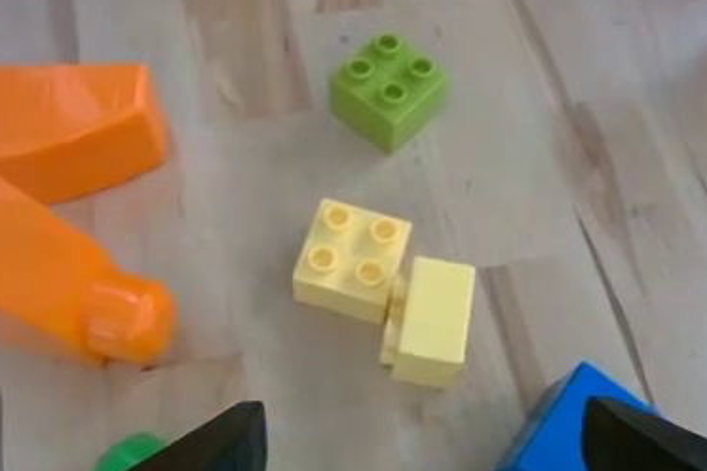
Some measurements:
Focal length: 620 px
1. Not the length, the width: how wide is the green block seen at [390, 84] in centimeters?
~3.7 cm.
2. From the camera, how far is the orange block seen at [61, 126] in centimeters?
~19.7 cm.
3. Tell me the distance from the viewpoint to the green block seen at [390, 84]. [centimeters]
~22.2 cm.
